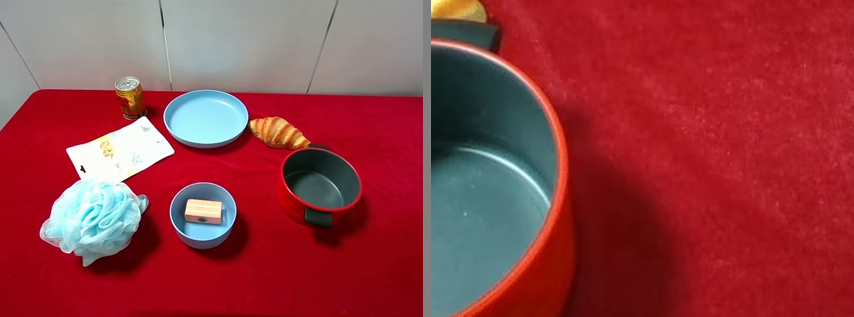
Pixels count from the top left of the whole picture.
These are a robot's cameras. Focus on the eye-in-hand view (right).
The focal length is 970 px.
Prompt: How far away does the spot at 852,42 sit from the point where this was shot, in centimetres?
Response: It's about 42.8 centimetres away.

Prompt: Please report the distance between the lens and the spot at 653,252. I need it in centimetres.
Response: 37.0 centimetres or so.

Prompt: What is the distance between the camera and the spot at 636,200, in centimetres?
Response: The depth is 38.4 centimetres.

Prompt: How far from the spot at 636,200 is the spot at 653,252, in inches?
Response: My estimate is 1.0 inches.

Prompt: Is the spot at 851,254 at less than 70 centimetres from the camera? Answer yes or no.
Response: yes

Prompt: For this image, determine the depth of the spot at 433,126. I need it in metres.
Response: Close to 0.382 metres.

